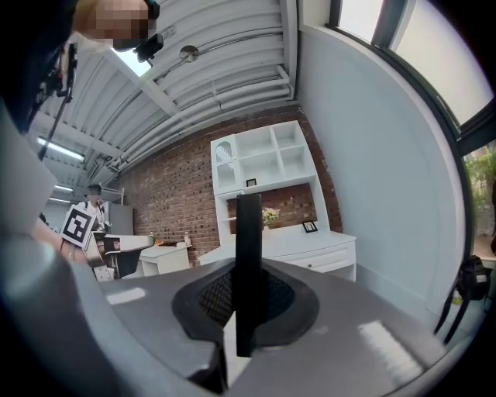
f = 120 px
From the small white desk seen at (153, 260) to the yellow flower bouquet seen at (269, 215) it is 121.3 cm.
